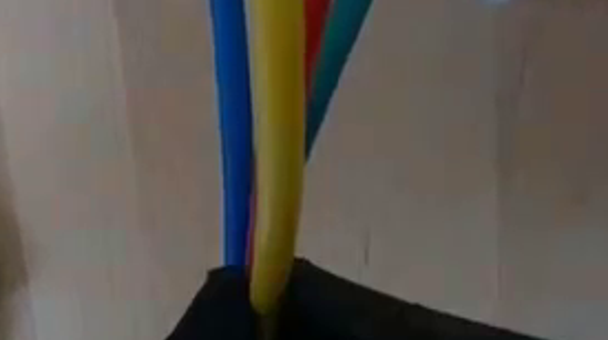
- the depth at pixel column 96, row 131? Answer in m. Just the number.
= 0.176
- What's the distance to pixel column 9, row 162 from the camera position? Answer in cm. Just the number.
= 18.7
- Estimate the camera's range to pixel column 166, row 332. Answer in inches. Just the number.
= 7.2
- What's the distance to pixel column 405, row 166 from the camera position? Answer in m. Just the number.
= 0.153
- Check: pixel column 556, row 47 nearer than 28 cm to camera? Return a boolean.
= true
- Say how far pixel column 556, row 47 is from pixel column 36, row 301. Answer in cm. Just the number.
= 14.7
